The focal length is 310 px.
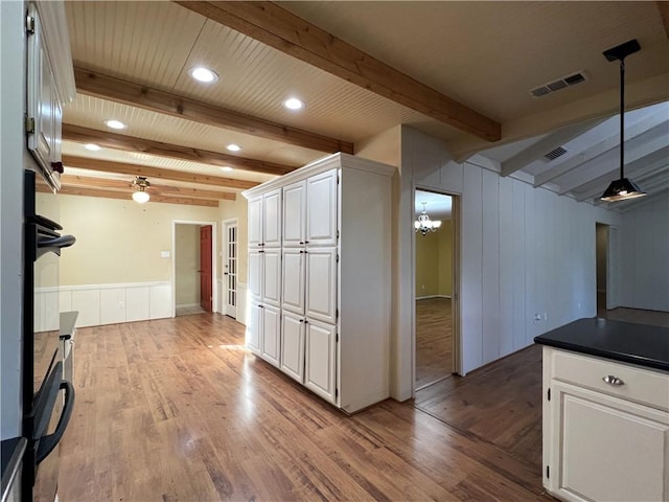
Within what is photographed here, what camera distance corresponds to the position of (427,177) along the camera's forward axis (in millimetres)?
3293

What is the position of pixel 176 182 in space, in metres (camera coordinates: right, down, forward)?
(-2.84, -1.23, 5.61)

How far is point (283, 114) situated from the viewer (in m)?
2.88

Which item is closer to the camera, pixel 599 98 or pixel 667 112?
pixel 599 98

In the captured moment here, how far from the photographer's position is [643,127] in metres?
3.71

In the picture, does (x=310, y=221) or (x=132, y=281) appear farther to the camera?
(x=132, y=281)

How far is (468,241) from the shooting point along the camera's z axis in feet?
12.2

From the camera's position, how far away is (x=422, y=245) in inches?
402

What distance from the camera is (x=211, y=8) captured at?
1.44 meters

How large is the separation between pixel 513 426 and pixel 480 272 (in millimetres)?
1780

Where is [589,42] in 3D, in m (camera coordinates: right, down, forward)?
(1.55, -1.27, 1.90)

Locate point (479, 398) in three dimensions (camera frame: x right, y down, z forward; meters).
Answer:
(1.43, 1.46, 3.09)

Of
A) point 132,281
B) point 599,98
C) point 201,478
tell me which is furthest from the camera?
point 132,281

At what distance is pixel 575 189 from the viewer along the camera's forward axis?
19.2ft

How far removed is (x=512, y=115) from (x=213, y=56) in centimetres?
263

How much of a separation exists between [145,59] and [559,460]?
3473 millimetres

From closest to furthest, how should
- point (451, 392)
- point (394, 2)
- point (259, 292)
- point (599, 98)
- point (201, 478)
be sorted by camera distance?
point (394, 2) < point (201, 478) < point (599, 98) < point (451, 392) < point (259, 292)

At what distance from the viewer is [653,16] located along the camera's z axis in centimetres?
169

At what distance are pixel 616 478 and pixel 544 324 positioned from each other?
411 centimetres

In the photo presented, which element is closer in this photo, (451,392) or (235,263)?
(451,392)

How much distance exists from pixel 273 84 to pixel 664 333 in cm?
299

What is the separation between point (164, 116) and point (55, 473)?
2696mm

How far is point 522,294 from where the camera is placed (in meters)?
4.59
